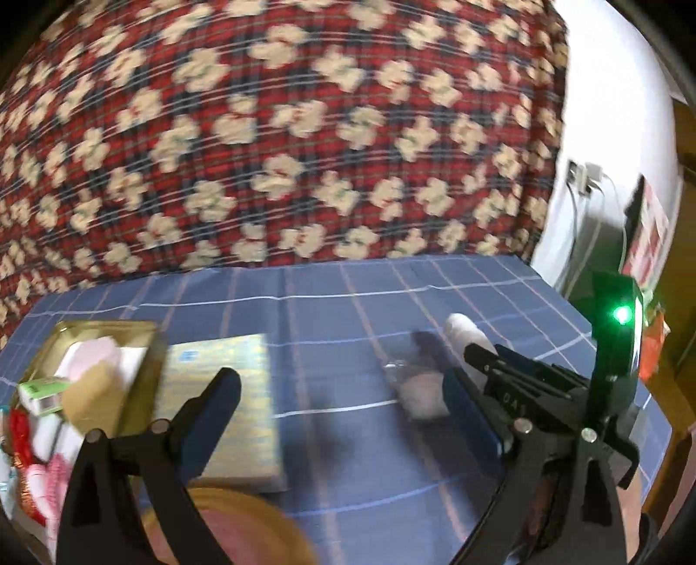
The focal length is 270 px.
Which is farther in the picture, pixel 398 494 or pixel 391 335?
pixel 391 335

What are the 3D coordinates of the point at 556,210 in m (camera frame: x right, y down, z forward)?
(0.597, -0.242, 0.526)

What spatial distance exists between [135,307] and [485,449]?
44.4cm

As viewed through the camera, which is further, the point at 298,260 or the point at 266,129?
the point at 298,260

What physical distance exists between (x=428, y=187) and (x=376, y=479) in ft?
1.46

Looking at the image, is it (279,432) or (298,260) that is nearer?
(279,432)

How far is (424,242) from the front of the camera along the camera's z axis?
496mm

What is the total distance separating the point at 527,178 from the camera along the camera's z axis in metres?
0.45

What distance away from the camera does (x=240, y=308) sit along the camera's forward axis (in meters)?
0.34

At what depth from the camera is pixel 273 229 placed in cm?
41.4

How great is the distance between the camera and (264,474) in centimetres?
12.7

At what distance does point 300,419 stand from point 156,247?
362 mm

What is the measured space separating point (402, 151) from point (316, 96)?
16.9 centimetres

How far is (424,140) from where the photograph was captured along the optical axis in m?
0.38

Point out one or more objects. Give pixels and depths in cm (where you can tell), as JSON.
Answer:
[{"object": "clear plastic packet", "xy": [420, 391]}, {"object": "round gold lid", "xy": [244, 522]}, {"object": "tissue pack", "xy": [250, 420], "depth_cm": 15.4}, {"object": "gold tin tray", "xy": [109, 330]}]

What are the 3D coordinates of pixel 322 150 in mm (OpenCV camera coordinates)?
(-27, -218, 352)

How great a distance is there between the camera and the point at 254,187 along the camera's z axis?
356 millimetres

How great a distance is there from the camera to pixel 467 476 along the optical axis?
0.546 feet
